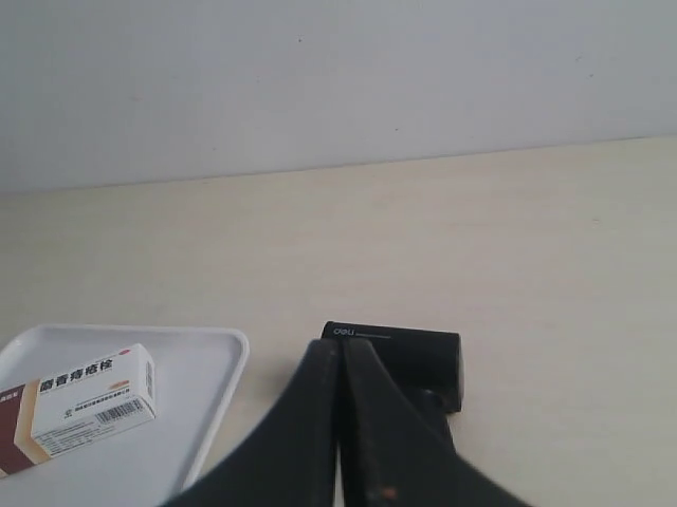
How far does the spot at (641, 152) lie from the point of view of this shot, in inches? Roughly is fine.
around 22 in

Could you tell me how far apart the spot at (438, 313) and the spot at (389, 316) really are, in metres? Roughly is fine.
around 0.04 m

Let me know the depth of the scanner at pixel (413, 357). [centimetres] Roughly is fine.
around 33 cm

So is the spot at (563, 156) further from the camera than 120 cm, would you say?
no

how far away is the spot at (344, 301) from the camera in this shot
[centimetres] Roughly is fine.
around 47 cm

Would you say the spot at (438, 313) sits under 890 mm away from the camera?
yes

